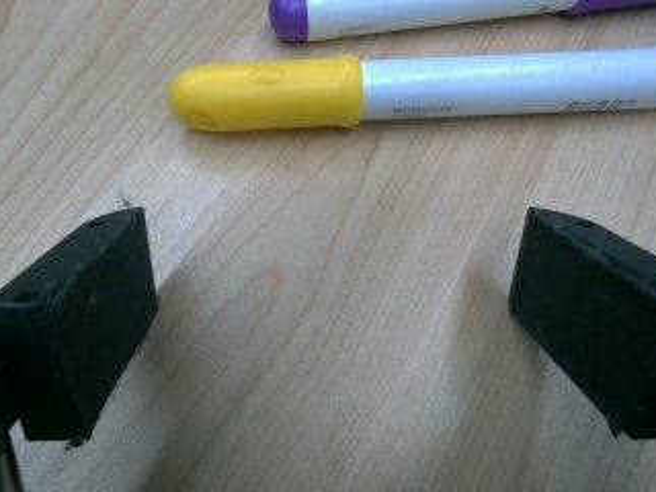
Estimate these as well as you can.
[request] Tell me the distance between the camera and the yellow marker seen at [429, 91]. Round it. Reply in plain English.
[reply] Depth: 0.11 m.
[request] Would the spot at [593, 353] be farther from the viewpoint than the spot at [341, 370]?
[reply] No
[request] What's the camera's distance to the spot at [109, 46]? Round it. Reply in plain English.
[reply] 0.13 m or so.
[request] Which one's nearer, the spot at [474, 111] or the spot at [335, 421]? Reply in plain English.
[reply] The spot at [335, 421] sits closer.
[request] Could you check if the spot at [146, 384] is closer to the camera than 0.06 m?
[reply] No
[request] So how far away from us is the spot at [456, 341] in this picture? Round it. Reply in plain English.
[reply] I'd say 0.10 m.
